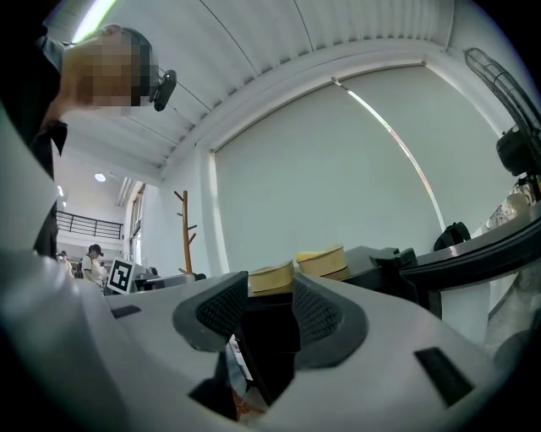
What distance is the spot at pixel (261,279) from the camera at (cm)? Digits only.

26.6

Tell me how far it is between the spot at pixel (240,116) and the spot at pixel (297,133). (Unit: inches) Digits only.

28.5

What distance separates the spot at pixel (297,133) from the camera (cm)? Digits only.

102.1

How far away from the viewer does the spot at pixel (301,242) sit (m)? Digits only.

0.876

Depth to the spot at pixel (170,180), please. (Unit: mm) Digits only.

1613

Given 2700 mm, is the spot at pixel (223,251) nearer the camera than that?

yes

